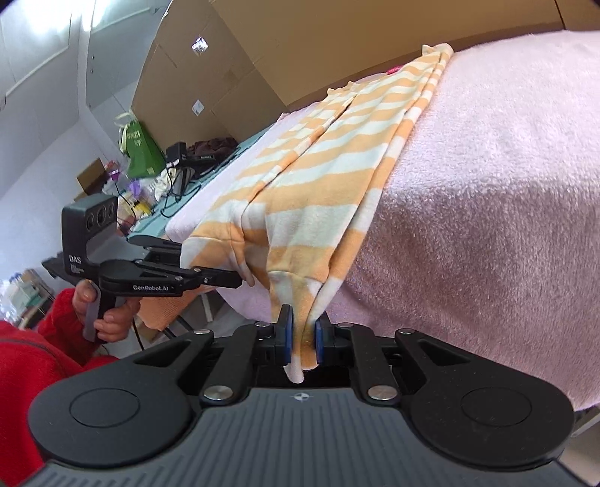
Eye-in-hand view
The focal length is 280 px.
Now find how far pixel (x=121, y=99) is from pixel (x=352, y=87). I need it in inches. Leave out the unit. Answer: 69.9
Can you tell how far pixel (x=121, y=99) is from the camera? I need it in inches. Leave out the unit. Answer: 56.0
Estimate the camera's range to pixel (x=453, y=422). I need it in inches. Leave out the unit. Answer: 1.6
Camera distance of pixel (x=381, y=25)? I need it in inches. Leave out the unit. Answer: 14.9
